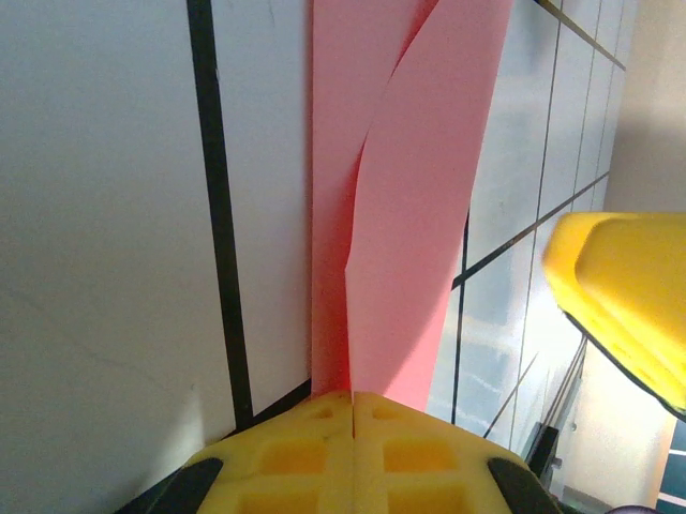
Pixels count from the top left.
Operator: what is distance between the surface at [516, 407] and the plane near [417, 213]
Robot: approx. 21.1 cm
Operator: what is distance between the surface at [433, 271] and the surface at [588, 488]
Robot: approx. 69.9 cm
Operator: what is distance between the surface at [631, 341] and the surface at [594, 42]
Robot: approx. 24.5 cm
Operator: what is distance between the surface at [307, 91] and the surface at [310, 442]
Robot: approx. 6.1 cm
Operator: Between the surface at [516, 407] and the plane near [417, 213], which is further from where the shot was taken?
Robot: the surface at [516, 407]
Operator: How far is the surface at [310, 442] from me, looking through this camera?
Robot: approx. 7.1 cm
